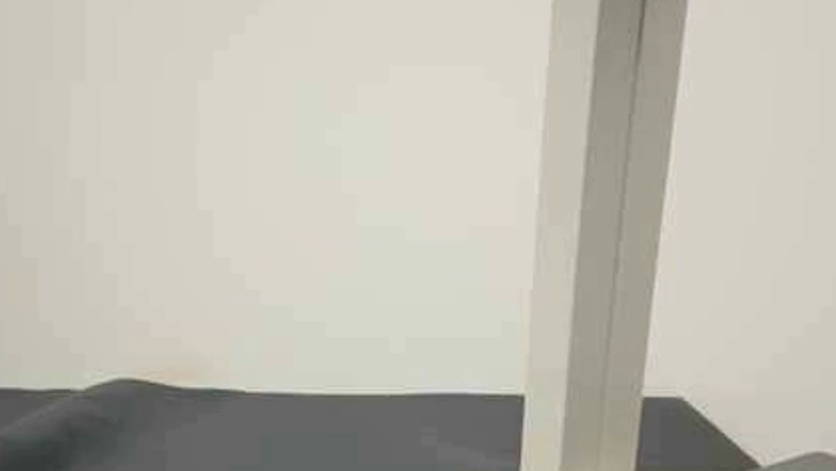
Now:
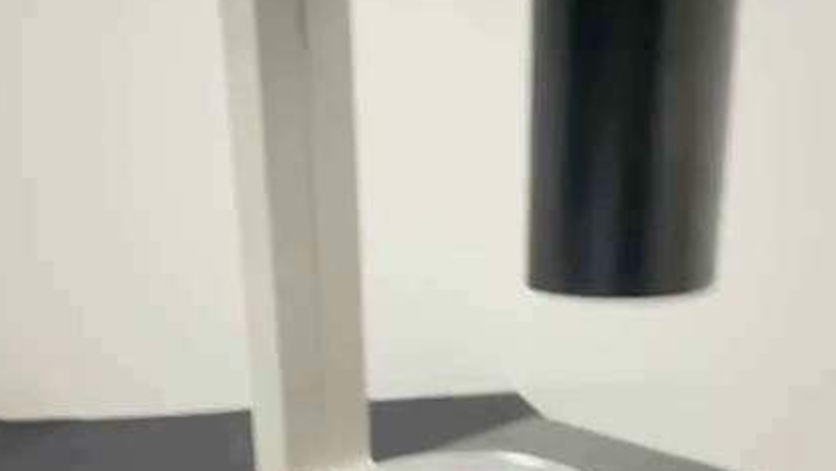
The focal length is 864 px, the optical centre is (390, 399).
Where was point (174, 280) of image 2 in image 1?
[347, 267]
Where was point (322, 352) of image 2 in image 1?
[607, 368]
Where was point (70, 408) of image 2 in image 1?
[237, 384]
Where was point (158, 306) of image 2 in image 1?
[329, 291]
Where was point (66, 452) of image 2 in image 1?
[238, 427]
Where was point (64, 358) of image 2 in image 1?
[237, 335]
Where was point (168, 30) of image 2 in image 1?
[367, 19]
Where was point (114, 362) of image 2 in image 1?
[283, 343]
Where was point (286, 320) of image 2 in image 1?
[579, 334]
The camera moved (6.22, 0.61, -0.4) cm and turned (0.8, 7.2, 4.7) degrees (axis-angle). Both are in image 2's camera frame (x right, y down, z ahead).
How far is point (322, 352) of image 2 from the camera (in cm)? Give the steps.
Same point in image 1: (607, 368)
Lens distortion: small
Corrected for the turn = (607, 368) rotated by (-0.8, -7.2, -4.7) degrees = (492, 368)
Shift in x = 492 - 322 = 170 px
Pixels from centre = 492 - 390 = 102 px
Depth = (focal length × move right - pixels from centre × move ahead) / shift = (864 × 6.22 - 102 × (-0.4)) / 170 = (5374.08 - (-40.8)) / 170 = 5414.88 / 170 = 31.9 cm
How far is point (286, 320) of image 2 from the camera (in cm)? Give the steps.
Same point in image 1: (579, 334)
Lens distortion: small
Corrected for the turn = (579, 334) rotated by (-0.8, -7.2, -4.7) degrees = (462, 337)
Shift in x = 462 - 286 = 176 px
Pixels from centre = 462 - 390 = 72 px
Depth = (focal length × move right - pixels from centre × move ahead) / shift = (864 × 6.22 - 72 × (-0.4)) / 176 = (5374.08 - (-28.8)) / 176 = 5402.88 / 176 = 30.7 cm
